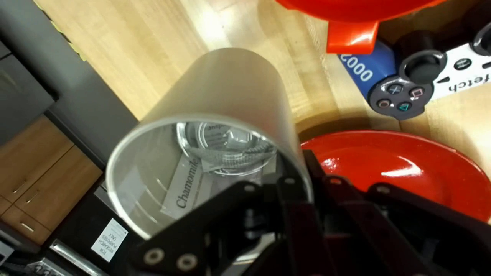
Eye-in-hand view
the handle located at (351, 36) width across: 2 centimeters.
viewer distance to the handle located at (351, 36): 19 centimeters.
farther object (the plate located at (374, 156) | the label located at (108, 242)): The label.
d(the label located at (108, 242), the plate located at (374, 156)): 264 centimeters.
